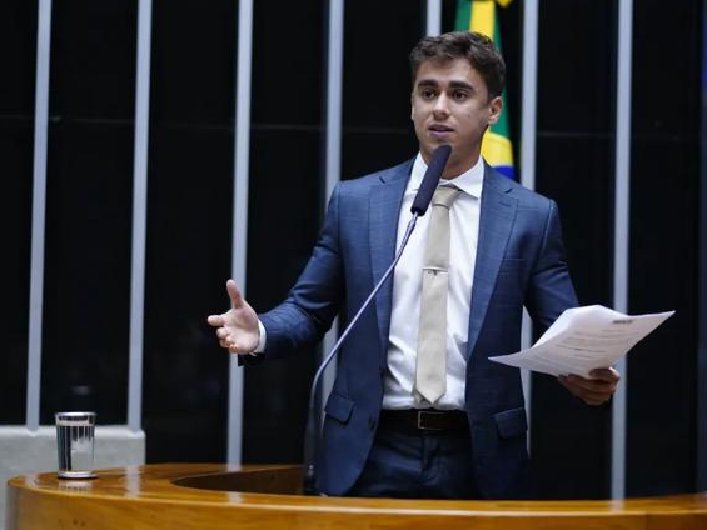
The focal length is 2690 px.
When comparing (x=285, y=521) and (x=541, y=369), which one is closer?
(x=285, y=521)

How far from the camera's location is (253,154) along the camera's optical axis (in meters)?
9.38

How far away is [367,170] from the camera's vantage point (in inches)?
372

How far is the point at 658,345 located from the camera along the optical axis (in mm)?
9685

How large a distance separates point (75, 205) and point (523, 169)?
1529 mm

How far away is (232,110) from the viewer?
30.8 ft

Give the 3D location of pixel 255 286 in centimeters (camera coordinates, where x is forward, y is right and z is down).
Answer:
(936, -34, 8)

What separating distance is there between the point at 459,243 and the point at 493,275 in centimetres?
14

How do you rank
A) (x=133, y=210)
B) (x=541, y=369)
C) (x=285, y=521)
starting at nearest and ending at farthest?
1. (x=285, y=521)
2. (x=541, y=369)
3. (x=133, y=210)

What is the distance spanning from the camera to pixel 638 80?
9.66 meters

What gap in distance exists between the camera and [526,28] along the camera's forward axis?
9075 millimetres

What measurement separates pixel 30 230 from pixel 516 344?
414 centimetres

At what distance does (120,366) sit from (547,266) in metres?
4.01

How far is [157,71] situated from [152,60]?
0.18 ft

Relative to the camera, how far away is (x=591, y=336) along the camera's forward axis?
14.2 feet

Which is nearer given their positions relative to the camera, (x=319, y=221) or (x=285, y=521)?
(x=285, y=521)

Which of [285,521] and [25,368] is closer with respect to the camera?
[285,521]

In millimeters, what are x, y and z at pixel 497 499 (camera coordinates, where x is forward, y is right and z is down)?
(5169, 276, 450)

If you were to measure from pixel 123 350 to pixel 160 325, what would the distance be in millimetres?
178

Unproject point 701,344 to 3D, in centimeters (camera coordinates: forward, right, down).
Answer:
(942, 122, 28)

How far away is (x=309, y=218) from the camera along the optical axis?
9385 mm

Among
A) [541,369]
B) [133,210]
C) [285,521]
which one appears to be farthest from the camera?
[133,210]

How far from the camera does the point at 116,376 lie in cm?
921
